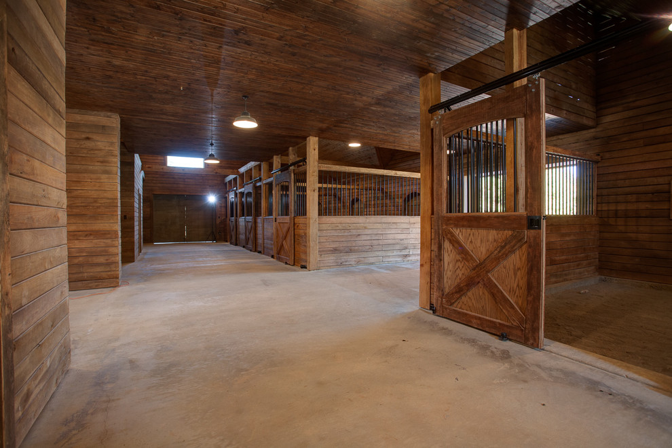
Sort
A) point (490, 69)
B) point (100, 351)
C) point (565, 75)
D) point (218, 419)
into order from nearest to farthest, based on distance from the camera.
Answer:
point (218, 419) < point (100, 351) < point (490, 69) < point (565, 75)

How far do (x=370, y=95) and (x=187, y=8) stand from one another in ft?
8.82

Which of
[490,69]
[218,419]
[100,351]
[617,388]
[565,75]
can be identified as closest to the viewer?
[218,419]

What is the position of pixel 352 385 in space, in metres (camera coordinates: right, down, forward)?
(0.10, 0.99, 1.92)

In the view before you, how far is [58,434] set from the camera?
1.48m

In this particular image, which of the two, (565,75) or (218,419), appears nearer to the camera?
(218,419)

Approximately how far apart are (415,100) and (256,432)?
16.1 ft

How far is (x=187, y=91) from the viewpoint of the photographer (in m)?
4.38

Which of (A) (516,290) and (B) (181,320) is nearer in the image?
(A) (516,290)

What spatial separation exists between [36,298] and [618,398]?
3244 millimetres

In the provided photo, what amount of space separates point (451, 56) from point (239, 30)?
7.46ft

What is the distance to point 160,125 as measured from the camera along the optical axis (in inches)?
232

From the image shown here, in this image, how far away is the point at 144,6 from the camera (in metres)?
2.65

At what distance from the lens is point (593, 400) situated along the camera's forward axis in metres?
1.76

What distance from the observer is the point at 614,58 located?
5766 millimetres

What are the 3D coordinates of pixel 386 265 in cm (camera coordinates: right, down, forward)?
(117, 95, 718)

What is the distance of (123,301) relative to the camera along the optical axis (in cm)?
398

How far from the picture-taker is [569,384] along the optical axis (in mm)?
1933

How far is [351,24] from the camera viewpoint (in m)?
2.96

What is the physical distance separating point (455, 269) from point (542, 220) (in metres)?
0.96

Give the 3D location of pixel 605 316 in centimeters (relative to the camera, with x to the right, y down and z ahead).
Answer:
(318, 109, 367)

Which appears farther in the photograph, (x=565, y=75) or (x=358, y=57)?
(x=565, y=75)

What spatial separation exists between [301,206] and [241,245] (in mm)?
5352
